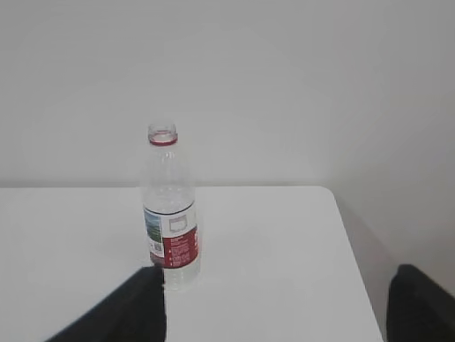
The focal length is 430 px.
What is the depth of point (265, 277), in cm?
59.9
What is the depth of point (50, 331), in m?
0.509
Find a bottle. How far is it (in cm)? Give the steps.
Position in the image: (166, 183)
Edges: (144, 209), (194, 202)
Apparent span = √((194 - 144)² + (209 - 202)²) = 50 px
Physical span ≈ 5.7 cm
Depth = focal length × physical span / apparent span = 430 × 5.7 / 50 = 49.0 cm
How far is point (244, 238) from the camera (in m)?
0.664
